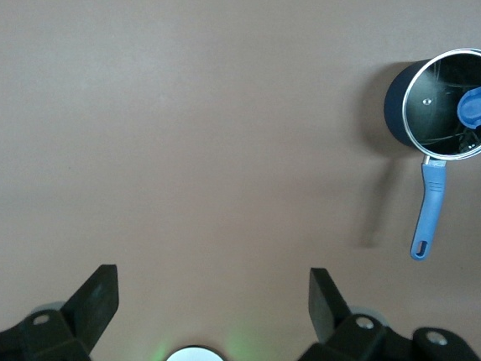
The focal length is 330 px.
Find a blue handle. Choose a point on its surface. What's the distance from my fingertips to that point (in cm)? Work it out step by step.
Where the fingertips would meet: at (213, 286), depth ~ 16.4 cm
Blue handle: at (434, 170), depth ~ 52.7 cm
Forward = object depth - fingertip depth = 52.7 - 16.4 = 36.3 cm
Right of the fingertips ~ 33.7 cm
Down from the fingertips ~ -5.1 cm
Total distance = sqrt(forward**2 + right**2 + down**2) = sqrt(36.3**2 + 33.7**2 + (-5.1)**2) = 49.8 cm
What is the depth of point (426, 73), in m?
0.55
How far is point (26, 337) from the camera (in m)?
0.10
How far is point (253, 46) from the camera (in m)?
0.57
